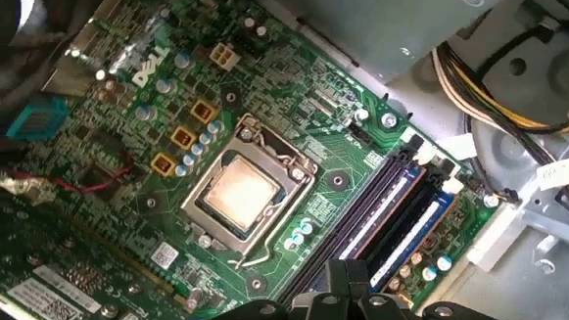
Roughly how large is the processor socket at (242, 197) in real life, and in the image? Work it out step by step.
Physical size ≈ 6.6 cm
Endpoints: (214, 237), (284, 141)
Size in the image = sqrt((284 - 214)^2 + (237 - 141)^2) = 119 px
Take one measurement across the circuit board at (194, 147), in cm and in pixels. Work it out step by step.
Physical size ≈ 16.1 cm
Endpoints: (98, 267), (290, 28)
Size in the image = sqrt((290 - 98)^2 + (267 - 28)^2) = 307 px
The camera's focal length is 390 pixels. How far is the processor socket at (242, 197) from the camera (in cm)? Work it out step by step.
Distance = focal length * physical size / size in the image = 390 * 6.6 / 119 = 21.6 cm
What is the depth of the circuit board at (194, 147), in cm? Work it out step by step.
Distance = focal length * physical size / size in the image = 390 * 16.1 / 307 = 20.5 cm
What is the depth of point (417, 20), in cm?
11.4
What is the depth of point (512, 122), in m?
0.214
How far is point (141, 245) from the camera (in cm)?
22.0
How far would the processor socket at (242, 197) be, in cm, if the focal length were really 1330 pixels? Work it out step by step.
Distance = focal length * physical size / size in the image = 1330 * 6.6 / 119 = 73.8 cm
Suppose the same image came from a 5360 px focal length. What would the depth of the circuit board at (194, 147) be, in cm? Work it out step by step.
Distance = focal length * physical size / size in the image = 5360 * 16.1 / 307 = 281.1 cm
